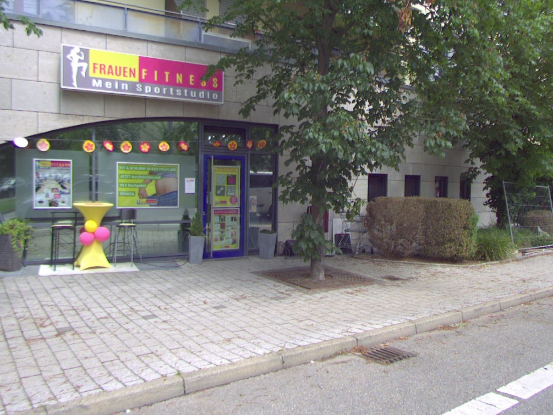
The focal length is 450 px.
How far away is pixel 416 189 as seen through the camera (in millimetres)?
13415

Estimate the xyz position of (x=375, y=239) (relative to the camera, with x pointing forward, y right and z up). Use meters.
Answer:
(10.54, 2.32, -0.71)

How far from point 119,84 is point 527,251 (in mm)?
10871

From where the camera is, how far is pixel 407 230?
10009mm

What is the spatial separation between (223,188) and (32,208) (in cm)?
362

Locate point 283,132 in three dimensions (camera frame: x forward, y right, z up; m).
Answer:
(8.73, 0.15, 1.40)

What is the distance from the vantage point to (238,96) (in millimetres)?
9778

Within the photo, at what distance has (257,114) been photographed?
10.0 m

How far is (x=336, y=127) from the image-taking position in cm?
599

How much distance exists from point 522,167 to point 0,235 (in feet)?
41.3

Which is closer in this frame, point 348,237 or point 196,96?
point 196,96

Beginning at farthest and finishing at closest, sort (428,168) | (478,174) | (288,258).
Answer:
(478,174)
(428,168)
(288,258)

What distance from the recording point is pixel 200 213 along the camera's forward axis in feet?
30.3

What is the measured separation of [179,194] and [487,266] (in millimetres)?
6836

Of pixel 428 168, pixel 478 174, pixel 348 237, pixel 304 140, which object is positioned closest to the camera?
pixel 304 140

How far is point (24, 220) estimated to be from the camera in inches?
336

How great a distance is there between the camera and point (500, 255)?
36.0 feet

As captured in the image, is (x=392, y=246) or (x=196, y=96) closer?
(x=196, y=96)

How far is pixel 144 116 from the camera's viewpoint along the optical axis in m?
9.06

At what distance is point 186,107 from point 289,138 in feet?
10.5

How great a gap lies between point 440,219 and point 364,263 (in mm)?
2102

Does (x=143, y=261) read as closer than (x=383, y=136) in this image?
No

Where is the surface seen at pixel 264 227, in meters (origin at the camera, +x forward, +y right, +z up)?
(10.06, -0.26, -0.41)
